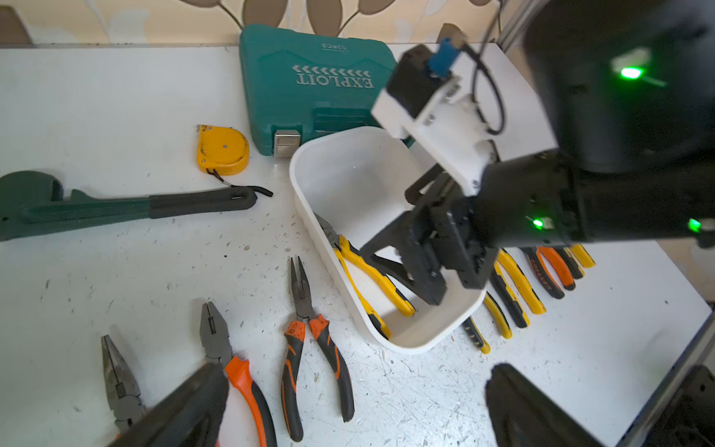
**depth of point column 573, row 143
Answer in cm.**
~12.3 centimeters

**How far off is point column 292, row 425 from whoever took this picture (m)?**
~0.243 meters

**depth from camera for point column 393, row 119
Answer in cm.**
~19.5 centimeters

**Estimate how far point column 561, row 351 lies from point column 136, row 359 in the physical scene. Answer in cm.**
~49.6 centimeters

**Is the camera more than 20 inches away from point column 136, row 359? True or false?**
false

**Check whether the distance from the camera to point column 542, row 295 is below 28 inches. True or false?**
true

